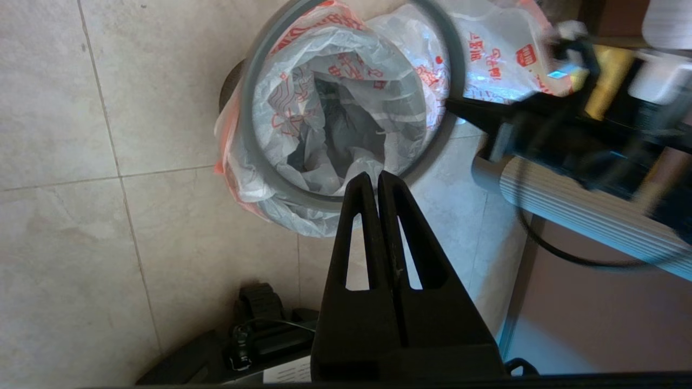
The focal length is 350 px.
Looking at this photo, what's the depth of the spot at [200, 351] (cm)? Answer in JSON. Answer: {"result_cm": 62.0}
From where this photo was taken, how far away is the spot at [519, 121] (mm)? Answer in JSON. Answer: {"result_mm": 327}
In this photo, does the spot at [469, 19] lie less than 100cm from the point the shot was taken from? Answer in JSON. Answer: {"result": true}
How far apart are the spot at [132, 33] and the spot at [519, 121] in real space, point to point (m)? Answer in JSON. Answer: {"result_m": 0.548}
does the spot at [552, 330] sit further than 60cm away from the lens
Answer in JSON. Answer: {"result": true}
